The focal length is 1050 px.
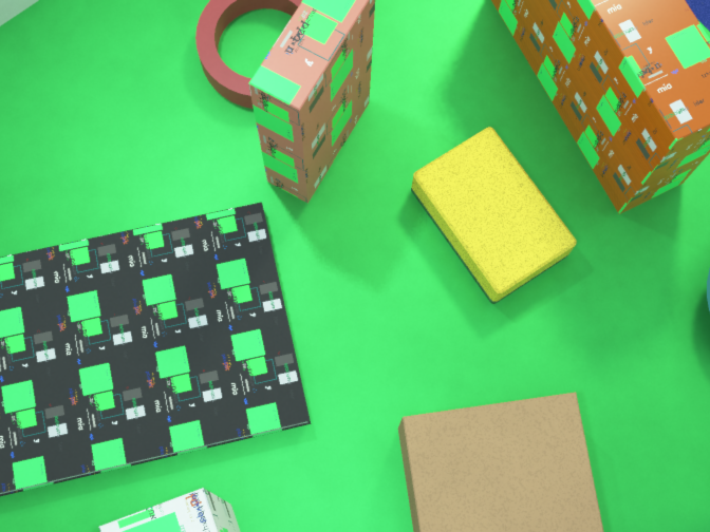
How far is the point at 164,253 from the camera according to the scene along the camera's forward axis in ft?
2.57

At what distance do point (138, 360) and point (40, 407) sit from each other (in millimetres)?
76

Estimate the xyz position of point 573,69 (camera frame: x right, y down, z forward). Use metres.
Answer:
(0.162, -0.147, 0.776)

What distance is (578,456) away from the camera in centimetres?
70.3

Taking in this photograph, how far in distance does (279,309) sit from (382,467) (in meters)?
0.14

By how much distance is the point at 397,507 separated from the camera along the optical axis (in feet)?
2.47

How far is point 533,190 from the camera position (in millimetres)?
786

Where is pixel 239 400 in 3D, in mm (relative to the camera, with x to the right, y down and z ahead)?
(-83, 97, 754)

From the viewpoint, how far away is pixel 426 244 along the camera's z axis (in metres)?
0.81

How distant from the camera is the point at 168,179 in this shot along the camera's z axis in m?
0.82

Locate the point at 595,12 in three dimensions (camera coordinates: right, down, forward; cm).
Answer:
(16.2, -17.1, 70.2)

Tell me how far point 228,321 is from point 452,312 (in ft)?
0.55

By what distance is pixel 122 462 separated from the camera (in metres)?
0.74

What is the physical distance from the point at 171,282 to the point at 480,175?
0.801ft

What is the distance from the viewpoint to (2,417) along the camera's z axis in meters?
0.75

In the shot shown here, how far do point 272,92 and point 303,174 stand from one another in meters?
0.12

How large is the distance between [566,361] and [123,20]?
44.8 cm

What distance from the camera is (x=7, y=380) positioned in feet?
2.48
